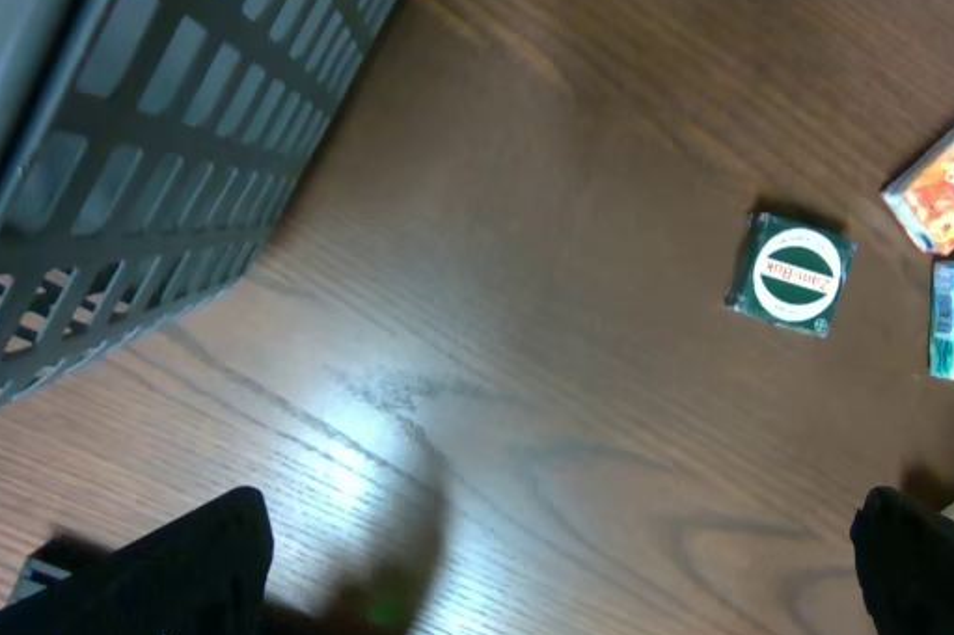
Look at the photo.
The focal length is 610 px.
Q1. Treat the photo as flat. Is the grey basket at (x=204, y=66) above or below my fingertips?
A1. above

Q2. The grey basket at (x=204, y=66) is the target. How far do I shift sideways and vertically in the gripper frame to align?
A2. left: 9.8 cm and up: 6.0 cm

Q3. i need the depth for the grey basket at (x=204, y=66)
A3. 16.8 cm

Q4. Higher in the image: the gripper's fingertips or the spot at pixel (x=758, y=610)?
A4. the gripper's fingertips

